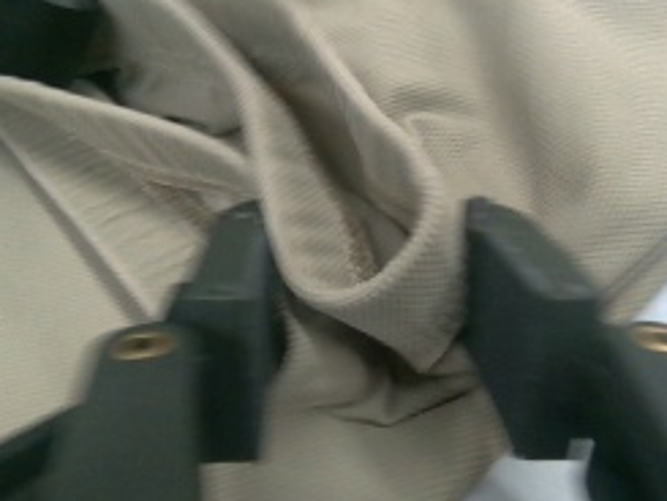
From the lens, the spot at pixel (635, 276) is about 10 cm away.
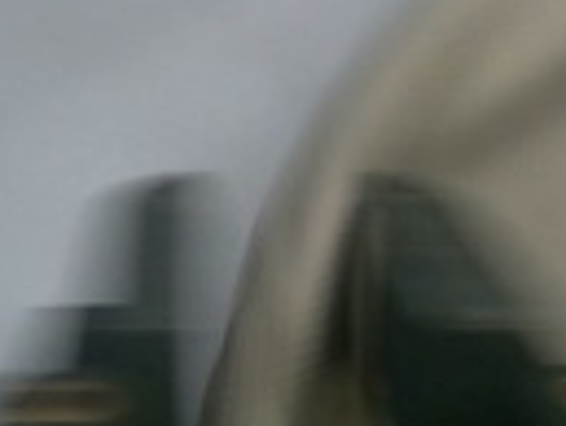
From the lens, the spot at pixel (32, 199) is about 16 cm away.
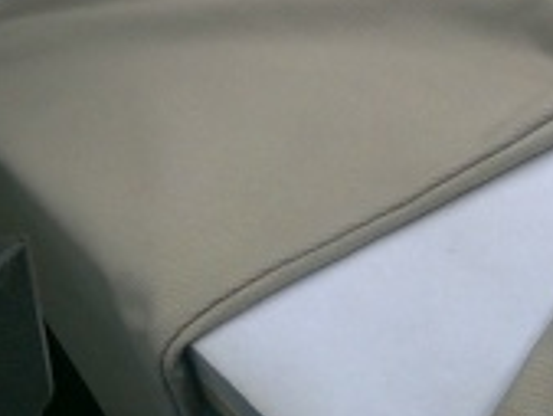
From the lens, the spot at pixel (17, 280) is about 9 cm away.
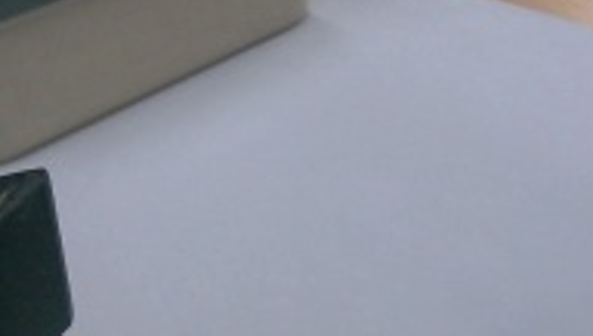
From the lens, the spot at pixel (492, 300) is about 25 cm away.
